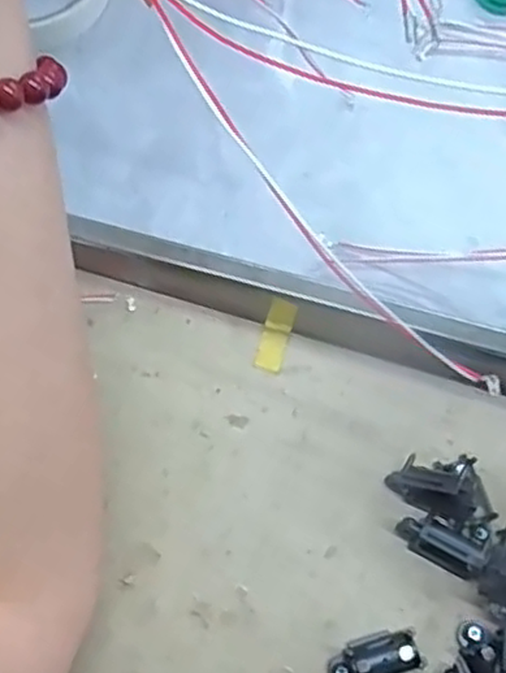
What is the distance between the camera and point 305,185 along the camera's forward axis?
1.243 feet

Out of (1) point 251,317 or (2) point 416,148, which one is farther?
(2) point 416,148

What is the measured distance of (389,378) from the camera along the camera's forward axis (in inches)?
13.57

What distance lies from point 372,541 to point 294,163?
18.5 cm

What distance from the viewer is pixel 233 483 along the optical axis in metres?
0.326

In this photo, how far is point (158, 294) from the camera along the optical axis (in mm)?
355

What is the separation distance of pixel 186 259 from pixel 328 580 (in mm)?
151

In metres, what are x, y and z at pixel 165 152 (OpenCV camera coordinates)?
(-0.044, -0.093, 0.389)

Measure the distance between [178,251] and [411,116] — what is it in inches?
5.56

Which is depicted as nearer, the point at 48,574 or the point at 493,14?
the point at 48,574

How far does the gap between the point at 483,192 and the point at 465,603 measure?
7.57 inches

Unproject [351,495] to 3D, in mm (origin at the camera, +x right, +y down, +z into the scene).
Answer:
(42, 68, 324)

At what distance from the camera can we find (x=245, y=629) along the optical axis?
30.5cm

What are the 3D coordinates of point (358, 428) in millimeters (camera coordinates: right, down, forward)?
(46, 40, 335)

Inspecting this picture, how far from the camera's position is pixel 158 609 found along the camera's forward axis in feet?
1.003

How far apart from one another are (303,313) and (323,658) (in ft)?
0.476

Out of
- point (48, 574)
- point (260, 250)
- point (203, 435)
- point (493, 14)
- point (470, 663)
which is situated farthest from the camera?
point (493, 14)

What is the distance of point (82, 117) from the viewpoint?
394 mm

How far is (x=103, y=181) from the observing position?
377mm

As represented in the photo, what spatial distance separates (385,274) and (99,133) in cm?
16.1

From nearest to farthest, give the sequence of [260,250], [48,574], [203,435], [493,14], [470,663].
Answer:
[48,574] → [470,663] → [203,435] → [260,250] → [493,14]

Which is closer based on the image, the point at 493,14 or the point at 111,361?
the point at 111,361

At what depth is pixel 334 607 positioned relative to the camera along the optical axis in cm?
30.9
